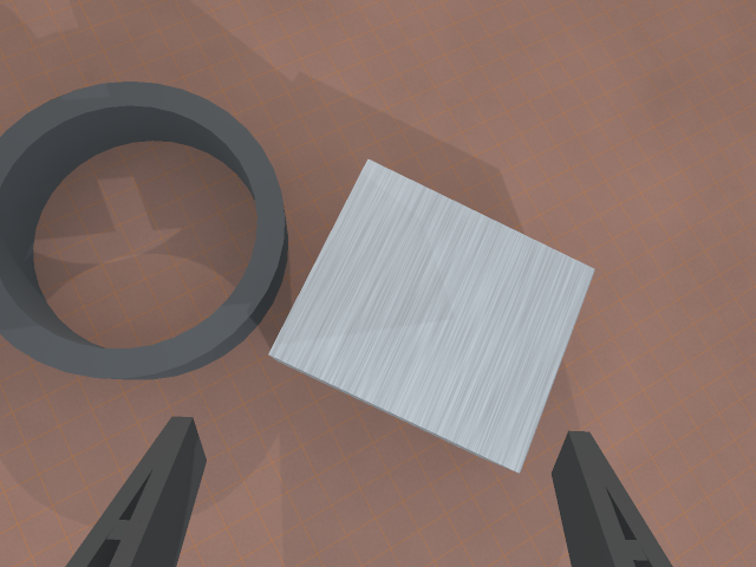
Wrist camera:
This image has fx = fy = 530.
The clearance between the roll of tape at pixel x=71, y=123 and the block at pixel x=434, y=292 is 1 cm.
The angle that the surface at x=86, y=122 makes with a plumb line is 0 deg.
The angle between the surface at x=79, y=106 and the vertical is 89 deg.
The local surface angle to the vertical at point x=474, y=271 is 90 deg.
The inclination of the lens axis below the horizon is 77 deg.
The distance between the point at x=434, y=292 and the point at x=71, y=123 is 12 cm.
